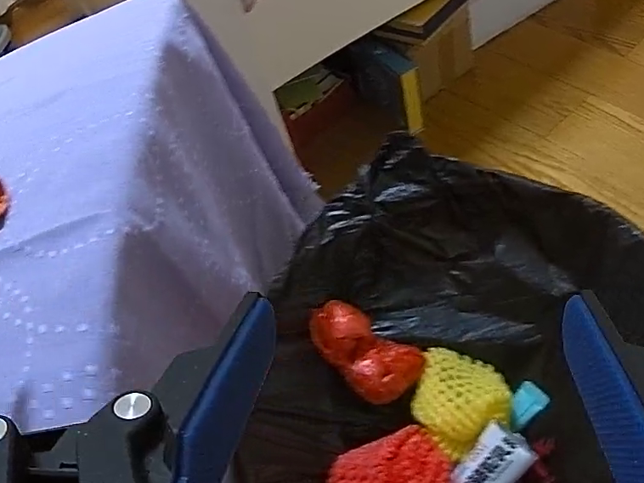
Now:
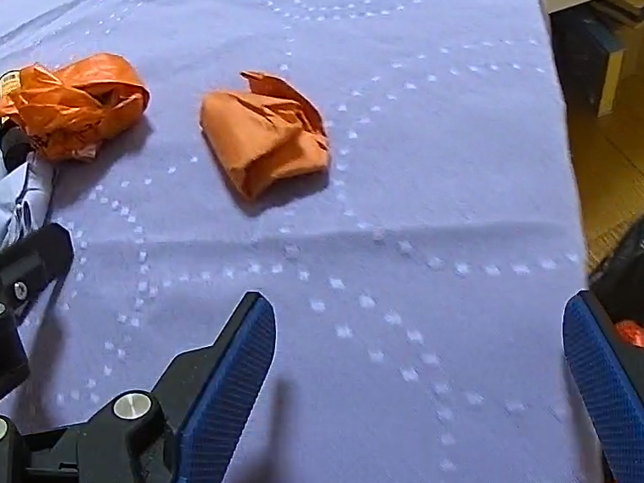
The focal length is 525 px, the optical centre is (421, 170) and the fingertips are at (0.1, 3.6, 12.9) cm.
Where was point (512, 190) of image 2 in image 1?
[88, 198]
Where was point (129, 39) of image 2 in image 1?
out of view
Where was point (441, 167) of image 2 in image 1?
[57, 195]
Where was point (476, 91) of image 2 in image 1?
[88, 140]
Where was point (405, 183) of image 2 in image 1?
[37, 211]
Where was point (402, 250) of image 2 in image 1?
[26, 251]
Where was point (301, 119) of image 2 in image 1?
out of view
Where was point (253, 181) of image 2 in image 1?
out of view
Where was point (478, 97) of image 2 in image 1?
[88, 144]
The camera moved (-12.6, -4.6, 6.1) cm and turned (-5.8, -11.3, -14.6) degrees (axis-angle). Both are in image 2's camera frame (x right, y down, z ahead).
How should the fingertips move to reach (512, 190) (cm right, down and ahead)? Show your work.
Match in image 1: (88, 198)
Lens distortion: too large to triangulate
Depth by eye: about 15.5 cm
Right of the camera = (x - centre x) * depth / focal length = (512 - 421) * 15.5 / 525 = 2.7 cm
Down from the camera = (y - centre y) * depth / focal length = (190 - 170) * 15.5 / 525 = 0.6 cm
From the fingertips = (right, down, depth) - fingertips = (2.7, 0.6, 15.5) - (0.1, 3.6, 12.9) = (2.6, -3.0, 2.6) cm
Between the fingers? no
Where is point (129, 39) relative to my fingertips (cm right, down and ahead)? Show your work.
Match in image 1: out of view, so can't triangulate
Depth by eye: about 24.6 cm
Right of the camera: about -15.8 cm
Down from the camera: about -7.1 cm
From the fingertips = (right, down, depth) - fingertips = (-15.8, -7.1, 24.6) - (0.1, 3.6, 12.9) = (-15.9, -10.7, 11.7) cm
Between the fingers? no
